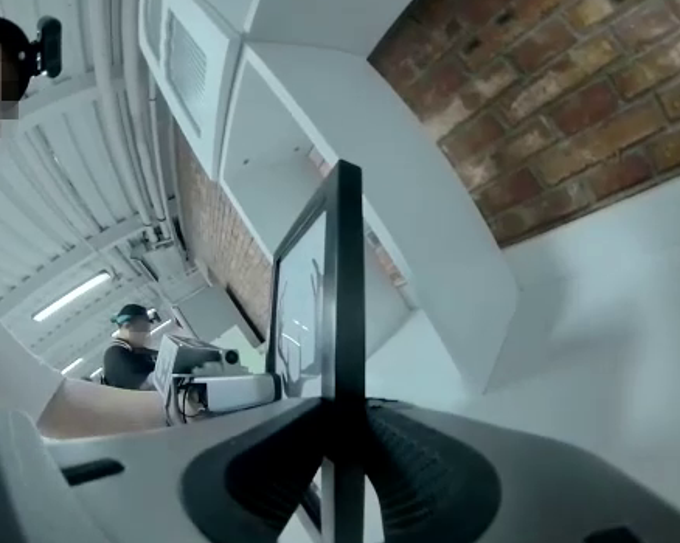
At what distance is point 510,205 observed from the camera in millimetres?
378

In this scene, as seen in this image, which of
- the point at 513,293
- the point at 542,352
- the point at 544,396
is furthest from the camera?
the point at 513,293

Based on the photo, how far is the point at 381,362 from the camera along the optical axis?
425mm

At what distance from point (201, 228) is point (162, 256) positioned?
181.3 cm

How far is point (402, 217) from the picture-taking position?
23.4cm

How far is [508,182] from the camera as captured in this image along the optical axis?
361mm

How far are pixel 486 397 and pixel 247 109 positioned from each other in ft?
1.642

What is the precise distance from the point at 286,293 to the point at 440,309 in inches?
5.98

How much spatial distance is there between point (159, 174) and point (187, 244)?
1.732 metres

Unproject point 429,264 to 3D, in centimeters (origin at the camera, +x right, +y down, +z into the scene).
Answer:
(9.3, -0.8, 23.5)

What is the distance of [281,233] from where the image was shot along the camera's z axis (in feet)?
1.511

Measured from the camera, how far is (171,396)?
0.194 m

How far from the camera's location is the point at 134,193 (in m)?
1.687

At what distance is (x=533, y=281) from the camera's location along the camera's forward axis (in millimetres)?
325

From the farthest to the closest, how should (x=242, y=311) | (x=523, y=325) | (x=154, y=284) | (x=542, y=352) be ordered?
(x=154, y=284), (x=242, y=311), (x=523, y=325), (x=542, y=352)

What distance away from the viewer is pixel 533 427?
149 mm

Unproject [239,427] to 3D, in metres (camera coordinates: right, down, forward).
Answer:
(-0.035, 0.053, 0.068)

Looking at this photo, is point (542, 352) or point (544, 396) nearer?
point (544, 396)

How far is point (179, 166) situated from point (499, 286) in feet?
7.723

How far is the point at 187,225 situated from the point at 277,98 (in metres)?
2.876

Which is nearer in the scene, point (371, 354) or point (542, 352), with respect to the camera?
point (542, 352)

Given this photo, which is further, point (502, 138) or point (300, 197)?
point (300, 197)

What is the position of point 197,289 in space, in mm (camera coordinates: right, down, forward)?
(-1933, 231, 2898)
